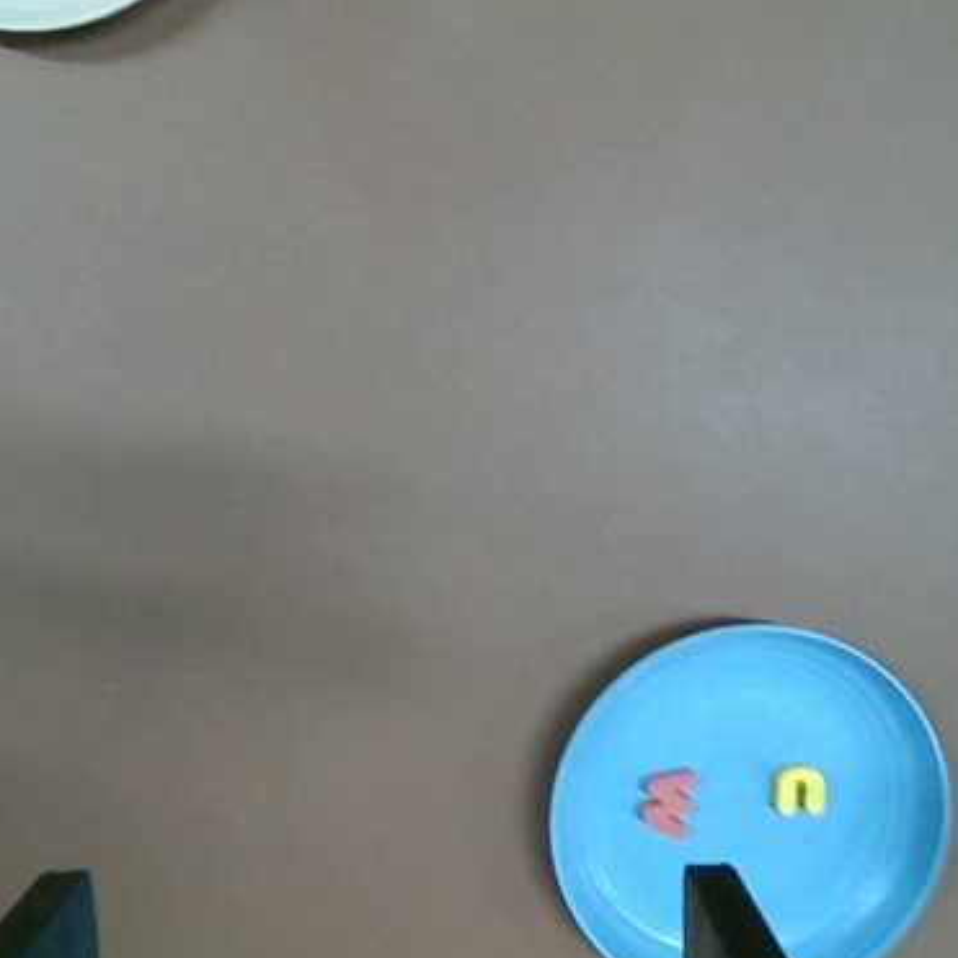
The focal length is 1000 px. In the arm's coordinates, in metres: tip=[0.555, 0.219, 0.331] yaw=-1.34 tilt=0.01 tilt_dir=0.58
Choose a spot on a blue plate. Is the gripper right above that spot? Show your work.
Blue plate: pixel (757, 747)
Spot straight below the gripper: (431, 569)
Offset right in the picture ~ 0.163 m
Offset up in the picture ~ -0.093 m
Picture right, in the arm's axes = (cos(yaw), sin(yaw)) = (cos(-1.34), sin(-1.34)) = (0.229, -0.973)
Picture up, in the arm's axes = (-sin(yaw), cos(yaw)) = (0.973, 0.229)
Move = offset right * picture right + offset up * picture up = 0.163 * (0.229, -0.973) + (-0.093) * (0.973, 0.229) = (-0.053, -0.180) m
New position = tip + move = (0.555, 0.219) + (-0.053, -0.180) = (0.502, 0.039) m
Distance to move = sqrt((-0.053)**2 + (-0.180)**2) = 0.188 m
Lined up (within 0.02 m)? 0.188 >= 0.02, so no
